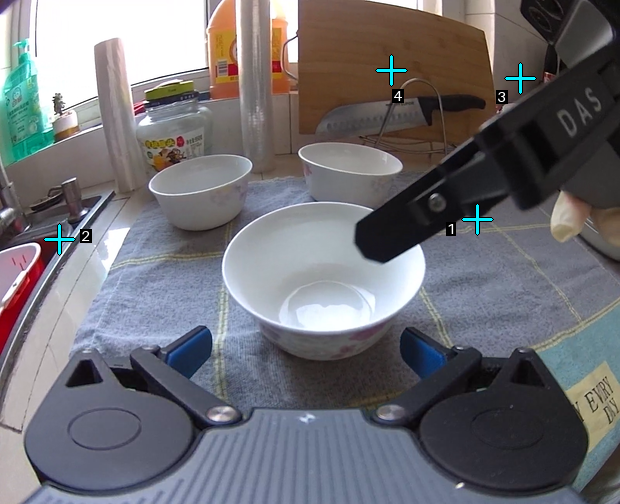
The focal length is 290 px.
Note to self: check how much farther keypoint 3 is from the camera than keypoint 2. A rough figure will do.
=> 0.13m.
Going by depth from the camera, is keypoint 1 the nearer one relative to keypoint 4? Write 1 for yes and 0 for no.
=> 1
